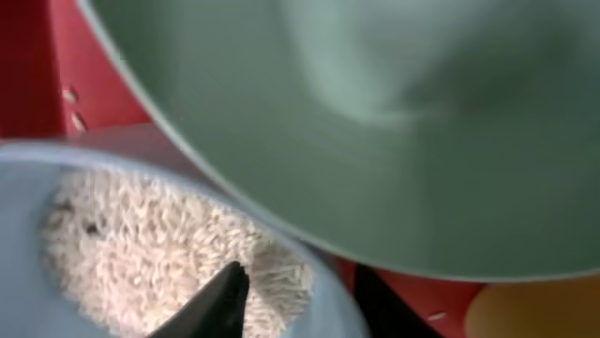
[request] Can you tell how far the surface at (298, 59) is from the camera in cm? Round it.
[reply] 8 centimeters
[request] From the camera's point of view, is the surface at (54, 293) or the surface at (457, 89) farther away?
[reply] The surface at (54, 293)
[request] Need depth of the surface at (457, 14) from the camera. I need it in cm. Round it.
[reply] 7 centimeters
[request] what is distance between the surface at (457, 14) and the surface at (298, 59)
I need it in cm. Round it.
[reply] 4 centimeters
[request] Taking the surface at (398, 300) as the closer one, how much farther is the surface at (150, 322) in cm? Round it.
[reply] 4 centimeters
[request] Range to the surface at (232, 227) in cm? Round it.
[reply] 9 centimeters
